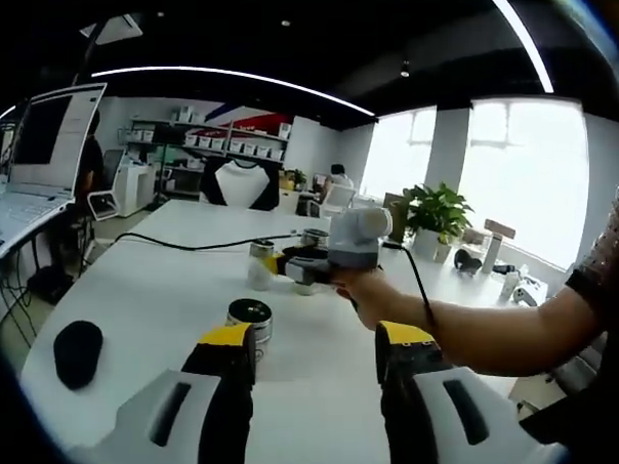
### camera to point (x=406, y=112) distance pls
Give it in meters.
~3.158 m

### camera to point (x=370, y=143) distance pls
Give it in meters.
~4.226 m

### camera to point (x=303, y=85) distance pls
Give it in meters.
~3.447 m

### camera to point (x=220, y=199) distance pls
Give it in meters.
~1.124 m

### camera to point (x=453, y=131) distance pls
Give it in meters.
~2.287 m

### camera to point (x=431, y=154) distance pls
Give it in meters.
~2.670 m

